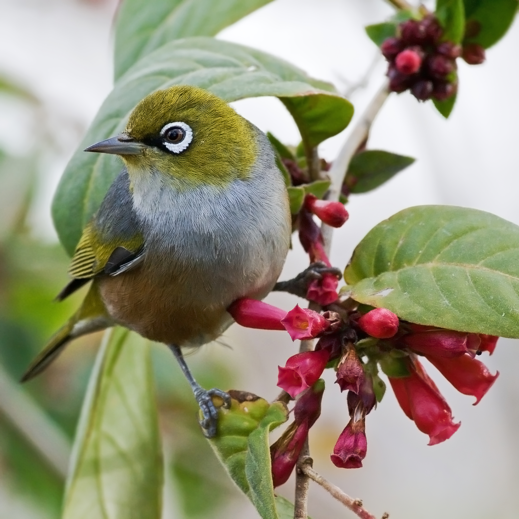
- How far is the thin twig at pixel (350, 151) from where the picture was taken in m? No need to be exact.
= 0.19
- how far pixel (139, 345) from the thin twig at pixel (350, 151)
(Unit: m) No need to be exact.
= 0.08
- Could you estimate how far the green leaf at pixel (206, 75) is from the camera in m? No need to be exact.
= 0.18
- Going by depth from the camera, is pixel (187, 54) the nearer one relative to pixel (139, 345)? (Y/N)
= Y.
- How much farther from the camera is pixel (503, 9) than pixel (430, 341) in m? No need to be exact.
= 0.05
